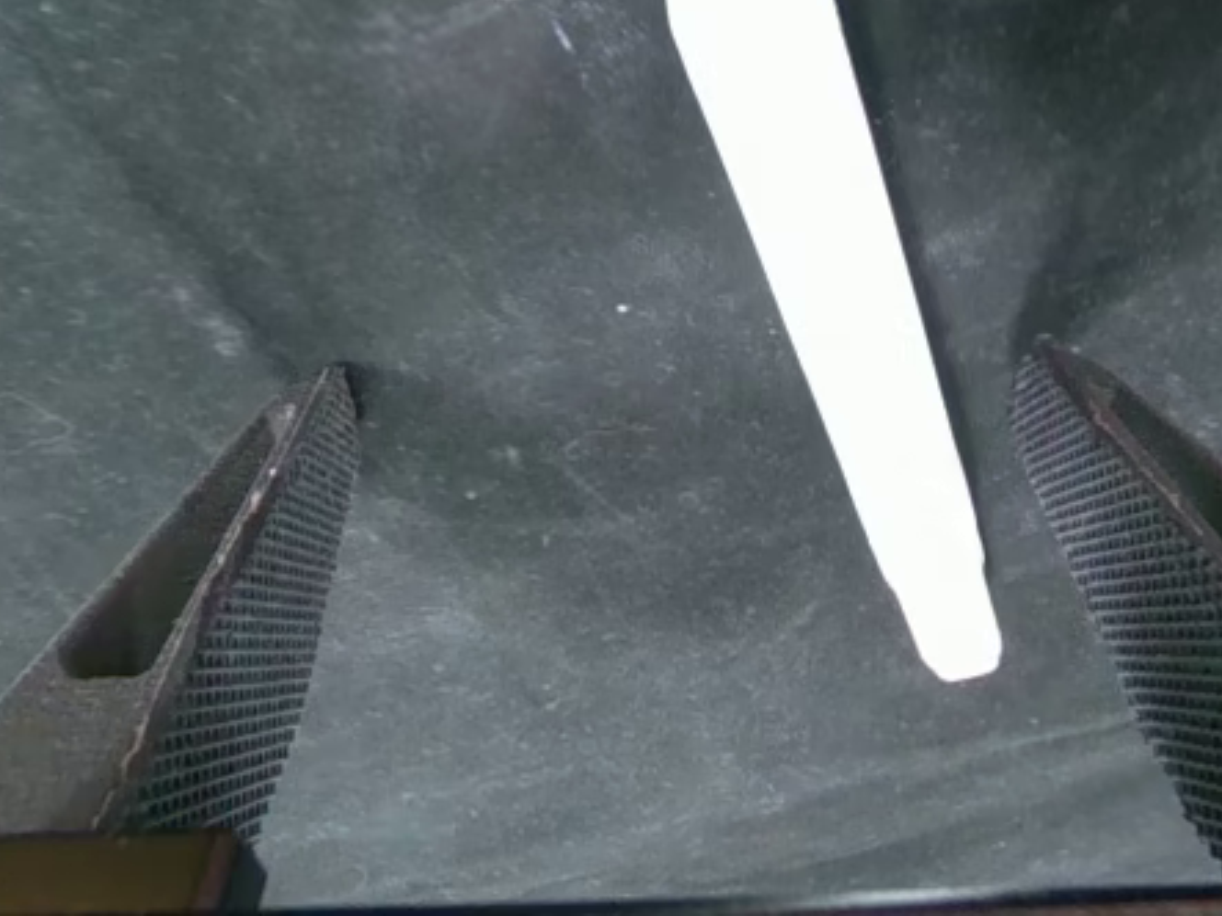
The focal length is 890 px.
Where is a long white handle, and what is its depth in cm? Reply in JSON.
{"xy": [850, 282], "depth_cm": 11.1}
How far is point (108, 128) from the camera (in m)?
0.091
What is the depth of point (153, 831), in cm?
6.4
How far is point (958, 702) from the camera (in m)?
0.174
